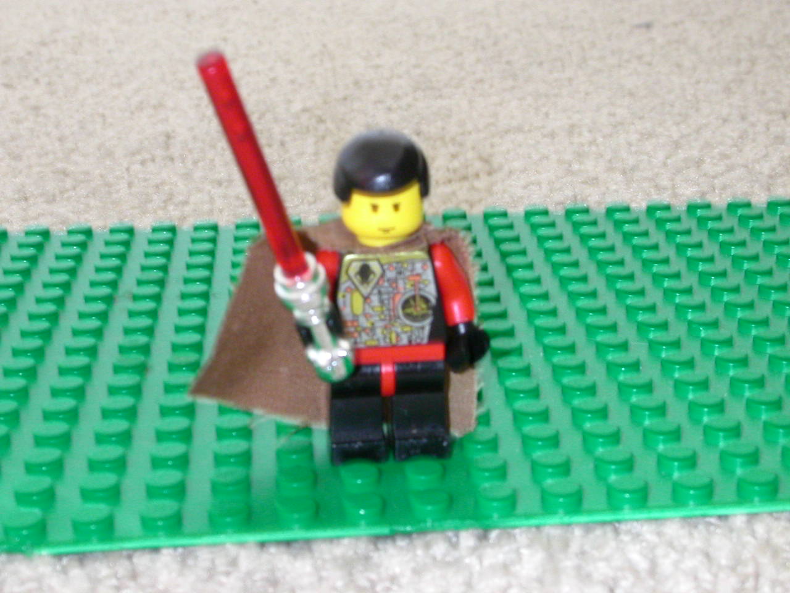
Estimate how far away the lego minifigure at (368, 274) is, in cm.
19.1
